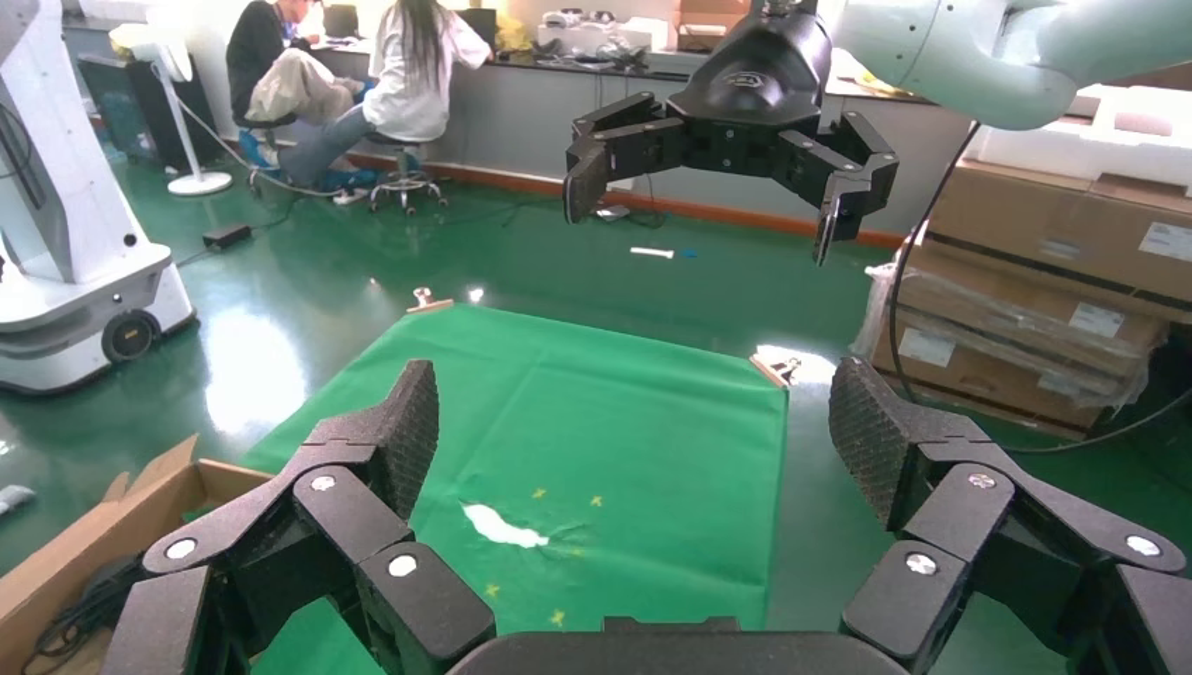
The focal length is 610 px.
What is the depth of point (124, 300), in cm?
205.7
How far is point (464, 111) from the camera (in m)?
3.366
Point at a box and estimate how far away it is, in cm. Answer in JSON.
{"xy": [1090, 238], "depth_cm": 155.5}
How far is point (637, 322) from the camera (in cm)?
244.0
